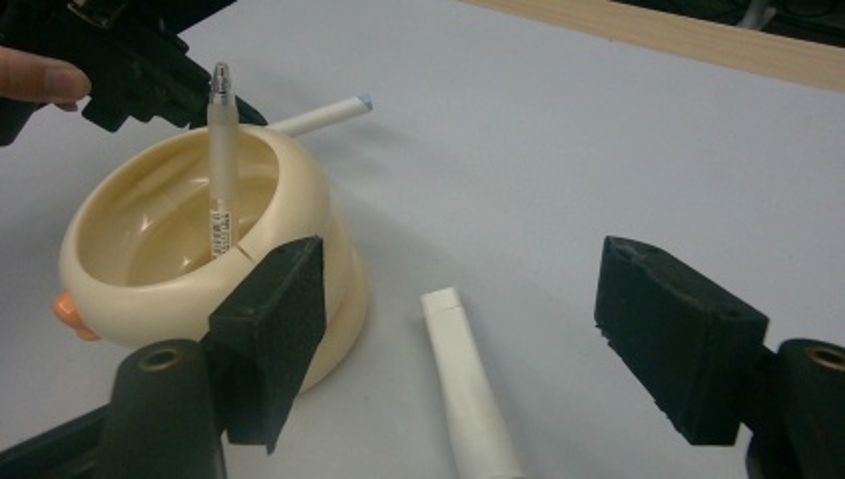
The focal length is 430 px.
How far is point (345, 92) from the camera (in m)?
0.357
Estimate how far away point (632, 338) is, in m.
0.088
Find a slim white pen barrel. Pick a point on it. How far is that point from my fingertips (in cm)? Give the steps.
Where the fingertips would meet: pixel (456, 264), depth ≈ 11.2 cm
Slim white pen barrel: pixel (483, 446), depth ≈ 16.6 cm
Ahead = object depth − fingertip depth = 16.6 − 11.2 = 5.4 cm
Right of the fingertips ≈ 1.5 cm
Down from the fingertips ≈ 7.3 cm
Straight-line distance = √(ahead² + right² + down²) = √(5.4² + 1.5² + 7.3²) = 9.2 cm
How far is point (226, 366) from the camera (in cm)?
6.7
